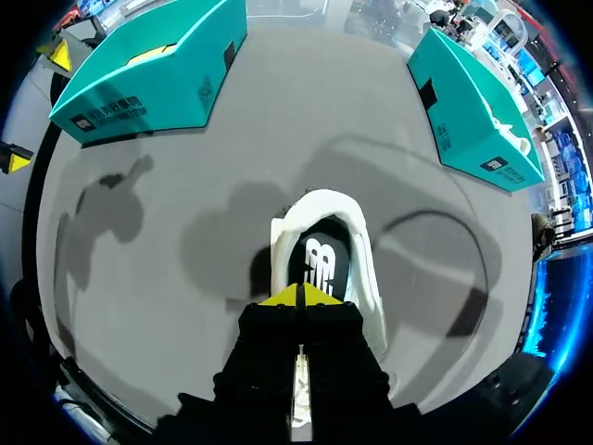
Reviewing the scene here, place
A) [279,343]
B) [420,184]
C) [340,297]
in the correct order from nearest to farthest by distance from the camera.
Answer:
1. [279,343]
2. [340,297]
3. [420,184]

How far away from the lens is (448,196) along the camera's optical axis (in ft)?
0.896

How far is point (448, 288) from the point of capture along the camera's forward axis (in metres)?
0.242

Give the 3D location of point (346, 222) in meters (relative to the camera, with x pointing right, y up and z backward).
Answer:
(0.031, -0.006, -0.130)

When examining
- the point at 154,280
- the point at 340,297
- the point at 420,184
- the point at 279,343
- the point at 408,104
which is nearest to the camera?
the point at 279,343

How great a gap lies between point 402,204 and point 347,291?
156 mm

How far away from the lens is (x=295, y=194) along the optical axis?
0.242 m

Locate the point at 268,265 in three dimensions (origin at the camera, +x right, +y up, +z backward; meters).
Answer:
(-0.038, -0.061, -0.222)

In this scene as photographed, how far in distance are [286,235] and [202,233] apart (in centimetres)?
13.8

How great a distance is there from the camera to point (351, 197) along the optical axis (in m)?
0.250

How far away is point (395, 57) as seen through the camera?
0.334m

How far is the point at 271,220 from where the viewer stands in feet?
0.762

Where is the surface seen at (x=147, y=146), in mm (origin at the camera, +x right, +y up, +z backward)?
(-243, 106, -229)

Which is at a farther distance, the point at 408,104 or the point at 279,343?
the point at 408,104

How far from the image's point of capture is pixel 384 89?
0.300 meters

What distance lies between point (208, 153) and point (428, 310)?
1.312 ft

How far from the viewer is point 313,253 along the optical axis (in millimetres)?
178

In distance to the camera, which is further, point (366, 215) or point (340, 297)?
point (366, 215)

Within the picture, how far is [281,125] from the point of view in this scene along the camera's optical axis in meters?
0.257

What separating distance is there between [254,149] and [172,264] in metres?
0.185

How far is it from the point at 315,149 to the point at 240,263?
6.88 inches

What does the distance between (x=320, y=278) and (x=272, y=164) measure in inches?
5.94

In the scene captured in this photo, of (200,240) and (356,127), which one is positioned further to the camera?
(356,127)
